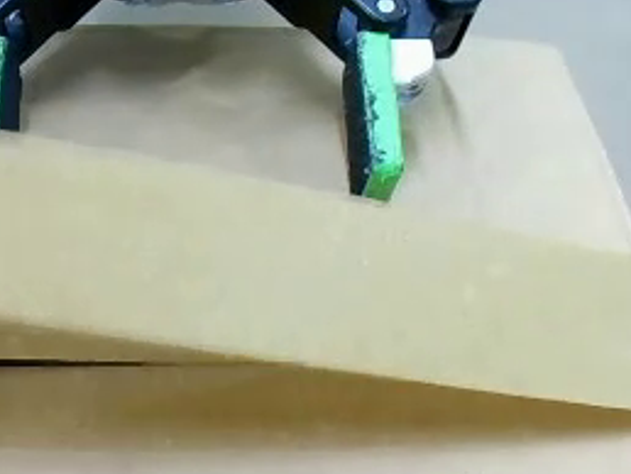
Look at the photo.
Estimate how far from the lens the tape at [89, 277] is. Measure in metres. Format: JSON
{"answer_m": 0.159}
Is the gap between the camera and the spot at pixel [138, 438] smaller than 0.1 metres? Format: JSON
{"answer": false}
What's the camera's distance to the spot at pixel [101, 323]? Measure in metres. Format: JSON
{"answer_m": 0.155}
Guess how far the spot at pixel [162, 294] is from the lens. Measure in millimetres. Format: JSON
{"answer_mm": 162}
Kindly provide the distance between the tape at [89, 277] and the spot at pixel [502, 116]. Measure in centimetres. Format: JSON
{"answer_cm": 13.5}
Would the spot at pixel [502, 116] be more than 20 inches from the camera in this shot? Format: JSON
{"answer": false}
